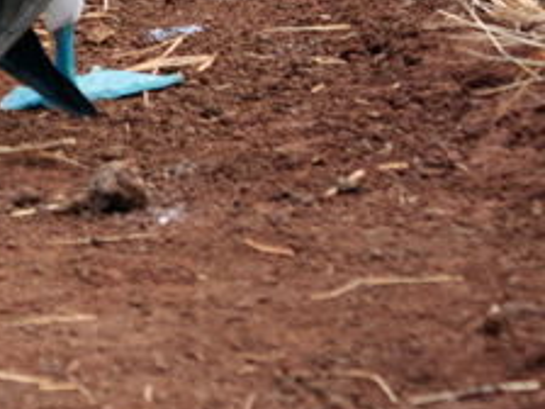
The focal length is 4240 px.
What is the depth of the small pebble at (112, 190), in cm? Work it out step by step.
Endpoints: (83, 200), (148, 199)
Physical size ≈ 9.0 cm
Size in pixels = √((148 − 83)² + (200 − 199)²) = 65 px
Distance from the camera = focal length × physical size ÷ size in pixels = 4240 × 9.0 ÷ 65 = 587.1 cm
